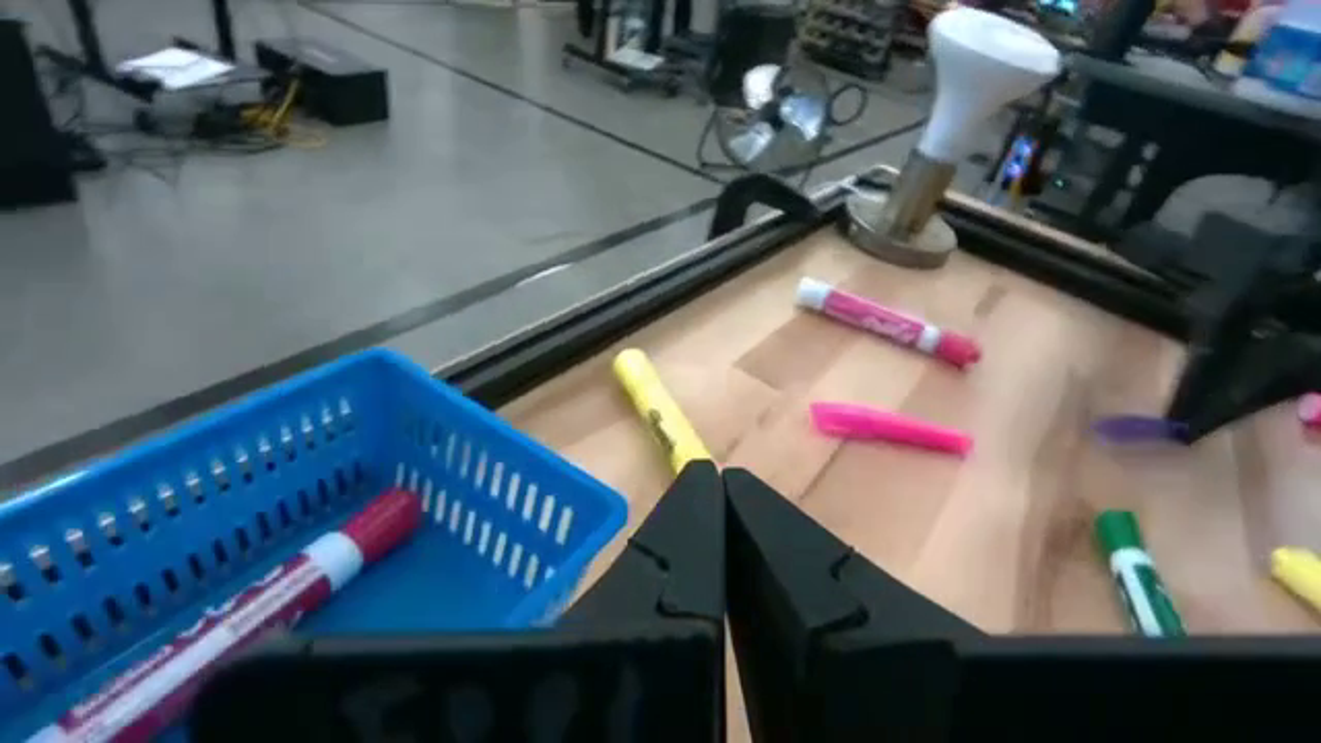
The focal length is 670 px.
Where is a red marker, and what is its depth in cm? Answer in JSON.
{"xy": [841, 306], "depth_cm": 43.4}
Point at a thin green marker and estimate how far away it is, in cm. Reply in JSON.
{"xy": [1144, 595], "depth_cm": 26.9}
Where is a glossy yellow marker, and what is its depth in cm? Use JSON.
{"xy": [657, 409], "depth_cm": 30.3}
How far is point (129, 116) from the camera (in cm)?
238.0
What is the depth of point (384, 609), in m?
0.211
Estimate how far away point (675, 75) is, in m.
3.994
